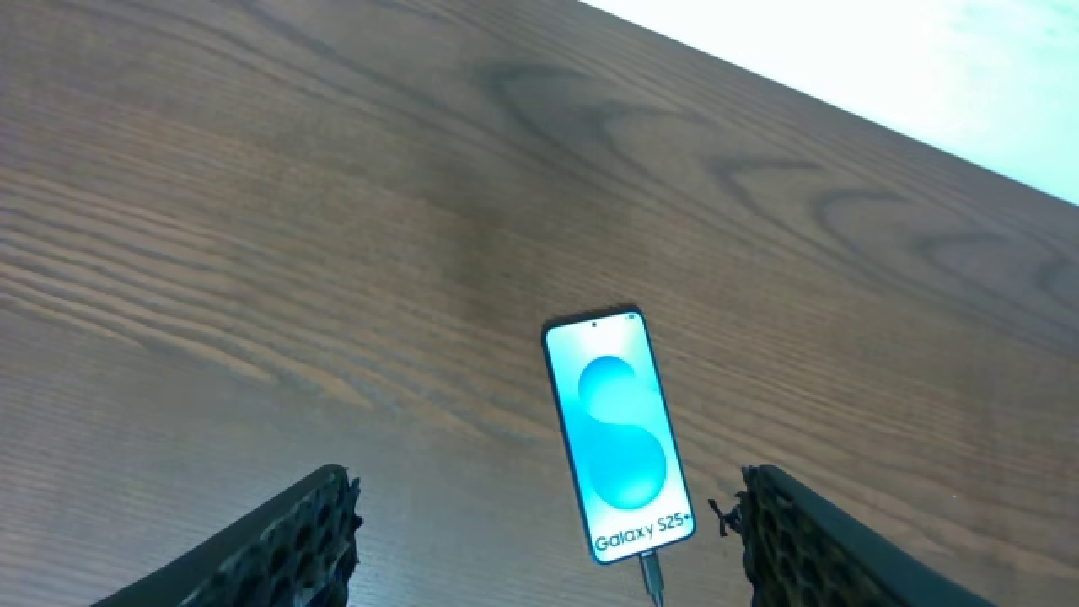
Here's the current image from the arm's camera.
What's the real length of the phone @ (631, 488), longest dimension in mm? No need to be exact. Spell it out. one hundred sixty millimetres
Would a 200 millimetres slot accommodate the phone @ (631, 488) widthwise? yes
